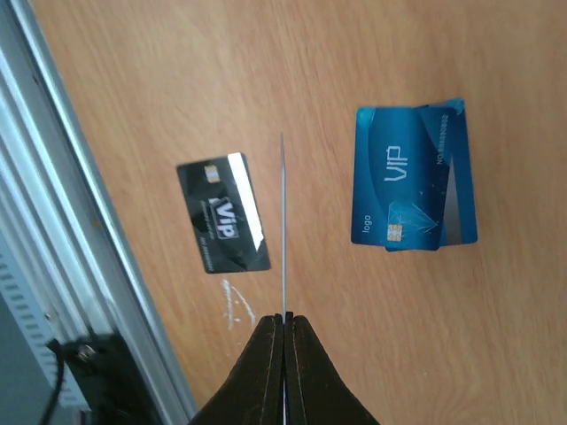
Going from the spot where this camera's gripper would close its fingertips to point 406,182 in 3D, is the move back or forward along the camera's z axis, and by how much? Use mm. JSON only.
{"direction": "forward", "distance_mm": 109}

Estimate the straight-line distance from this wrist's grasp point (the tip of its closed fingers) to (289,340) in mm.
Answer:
17

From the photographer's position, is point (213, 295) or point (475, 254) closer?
point (475, 254)

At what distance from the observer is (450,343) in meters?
0.229

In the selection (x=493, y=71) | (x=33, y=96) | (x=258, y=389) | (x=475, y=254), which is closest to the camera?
(x=258, y=389)

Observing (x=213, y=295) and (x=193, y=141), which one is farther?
(x=213, y=295)

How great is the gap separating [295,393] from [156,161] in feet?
0.719

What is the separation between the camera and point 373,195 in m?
0.212

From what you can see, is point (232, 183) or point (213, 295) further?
point (213, 295)

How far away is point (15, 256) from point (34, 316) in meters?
0.063

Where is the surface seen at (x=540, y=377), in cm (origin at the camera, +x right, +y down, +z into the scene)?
(16.5, 10.7, 21.9)

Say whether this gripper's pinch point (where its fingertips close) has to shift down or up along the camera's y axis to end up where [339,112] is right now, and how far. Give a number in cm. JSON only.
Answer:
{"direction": "up", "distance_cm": 9.1}

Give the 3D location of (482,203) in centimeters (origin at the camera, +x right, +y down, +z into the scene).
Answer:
(11.5, -0.4, 19.7)

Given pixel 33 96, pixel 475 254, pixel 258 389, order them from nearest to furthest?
pixel 258 389, pixel 475 254, pixel 33 96

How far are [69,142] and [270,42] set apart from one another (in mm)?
174

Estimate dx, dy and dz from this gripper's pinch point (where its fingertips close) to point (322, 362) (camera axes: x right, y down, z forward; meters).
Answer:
(0.007, -0.004, -0.028)

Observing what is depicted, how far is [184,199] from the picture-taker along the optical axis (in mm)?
251

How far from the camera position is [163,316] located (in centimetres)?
29.3

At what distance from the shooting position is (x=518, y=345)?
217 millimetres

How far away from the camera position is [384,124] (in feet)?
0.649

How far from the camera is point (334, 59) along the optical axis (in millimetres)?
196

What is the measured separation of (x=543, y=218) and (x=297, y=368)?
0.626 feet

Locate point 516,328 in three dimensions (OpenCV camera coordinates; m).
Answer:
(0.146, 0.073, 0.214)

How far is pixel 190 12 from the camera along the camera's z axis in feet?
0.686

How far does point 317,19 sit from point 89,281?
0.274 m

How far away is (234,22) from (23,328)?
353 mm

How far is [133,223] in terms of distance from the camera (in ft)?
0.890
